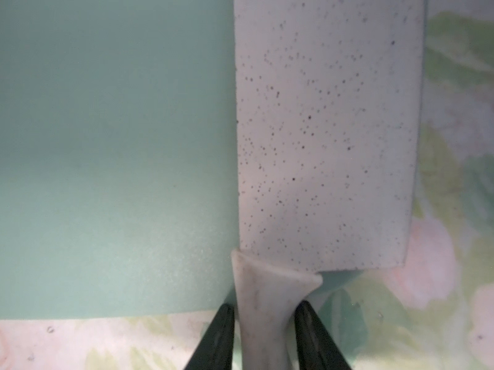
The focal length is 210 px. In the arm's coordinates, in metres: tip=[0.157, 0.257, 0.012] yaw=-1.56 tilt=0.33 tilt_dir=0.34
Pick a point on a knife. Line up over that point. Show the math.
Knife: pixel (326, 137)
Going straight down, the gripper lands at: (267, 308)
Offset right in the image ≈ 0.023 m
Offset up in the image ≈ 0.071 m
Image right, in the arm's axes = (cos(yaw), sin(yaw)) = (cos(-1.56), sin(-1.56)) = (0.011, -1.000)
Image up, in the arm's axes = (-sin(yaw), cos(yaw)) = (1.000, 0.011)
Move = offset right × image right + offset up × image up = 0.023 × (0.011, -1.000) + 0.071 × (1.000, 0.011) = (0.071, -0.022) m
Target = tip + move = (0.157, 0.257) + (0.071, -0.022) = (0.228, 0.235) m
Distance to move = √(0.071² + (-0.022)²) = 0.074 m
Already lined up (within 0.02 m)? 0.074 ≥ 0.02, so no
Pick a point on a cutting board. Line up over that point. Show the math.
Cutting board: pixel (88, 160)
Going straight down, the gripper lands at: (267, 308)
Offset right in the image ≈ -0.080 m
Offset up in the image ≈ 0.061 m
Image right, in the arm's axes = (cos(yaw), sin(yaw)) = (cos(-1.56), sin(-1.56)) = (0.011, -1.000)
Image up, in the arm's axes = (-sin(yaw), cos(yaw)) = (1.000, 0.011)
Move = offset right × image right + offset up × image up = -0.080 × (0.011, -1.000) + 0.061 × (1.000, 0.011) = (0.060, 0.081) m
Target = tip + move = (0.157, 0.257) + (0.060, 0.081) = (0.217, 0.338) m
Distance to move = √(0.060² + 0.081²) = 0.101 m
Already lined up (within 0.02 m)? 0.101 ≥ 0.02, so no
